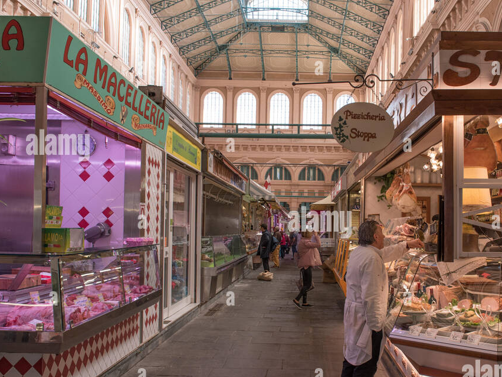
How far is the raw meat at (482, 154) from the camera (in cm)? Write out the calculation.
Opposite edges: (488, 134), (488, 171)
Actual size ~ 31.9 cm
Size in pixels = 171 - 134 = 37 px
Focal length ~ 460 px
Distance from the camera = focal length * actual size / size in pixels = 460 * 31.9 / 37 = 396.6 cm
